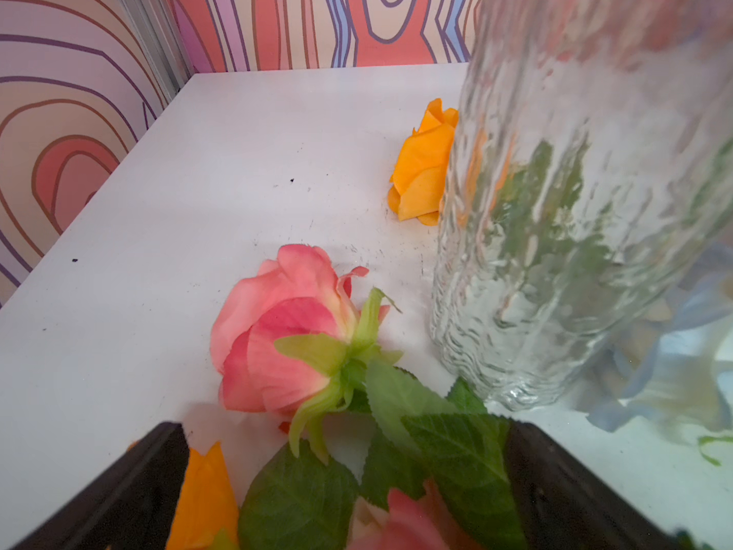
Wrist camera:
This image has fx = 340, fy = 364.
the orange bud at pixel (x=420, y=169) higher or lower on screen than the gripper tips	higher
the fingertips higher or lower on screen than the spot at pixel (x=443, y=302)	lower
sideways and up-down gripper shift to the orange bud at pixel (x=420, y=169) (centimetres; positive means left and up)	(-5.0, 3.1)
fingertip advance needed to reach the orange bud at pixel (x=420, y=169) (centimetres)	15.3
